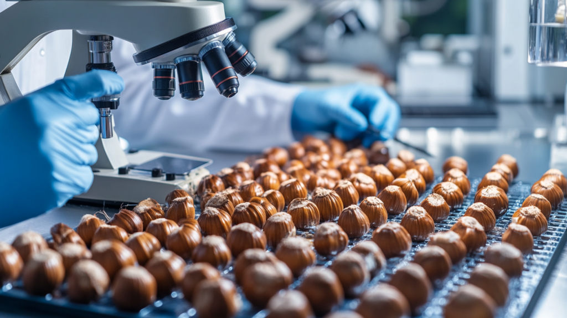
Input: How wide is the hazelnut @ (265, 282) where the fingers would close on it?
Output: 20 mm.
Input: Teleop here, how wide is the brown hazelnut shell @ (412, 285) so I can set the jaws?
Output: 23 mm.
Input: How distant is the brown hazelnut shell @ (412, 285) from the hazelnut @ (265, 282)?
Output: 79 mm.
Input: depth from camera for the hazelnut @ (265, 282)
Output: 426 mm.
